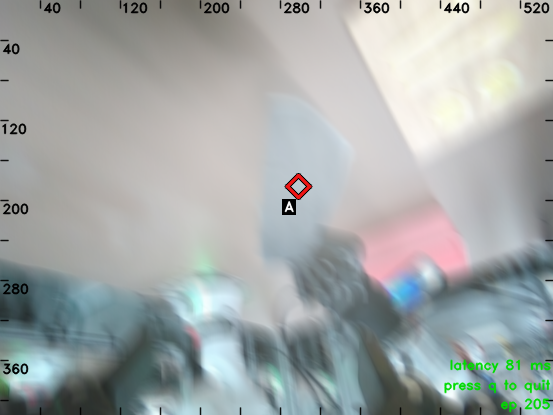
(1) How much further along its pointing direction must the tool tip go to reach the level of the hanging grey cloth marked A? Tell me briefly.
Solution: About 26.8 cm along the axis.
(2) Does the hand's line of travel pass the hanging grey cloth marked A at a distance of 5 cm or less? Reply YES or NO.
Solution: NO
